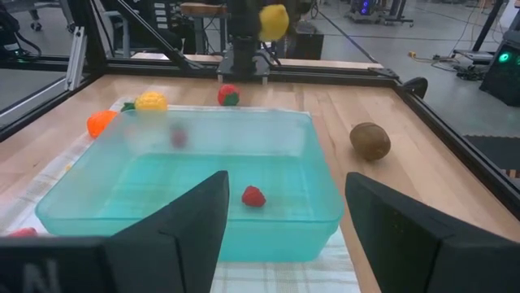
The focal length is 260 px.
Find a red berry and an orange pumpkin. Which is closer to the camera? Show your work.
Red berry: at (253, 198), depth ~ 29.9 cm
Orange pumpkin: at (101, 117), depth ~ 39.5 cm
Comparison: 29.9 < 39.5
Closer: red berry
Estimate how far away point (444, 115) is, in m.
2.437
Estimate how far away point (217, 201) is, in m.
0.091
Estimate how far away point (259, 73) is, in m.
0.629
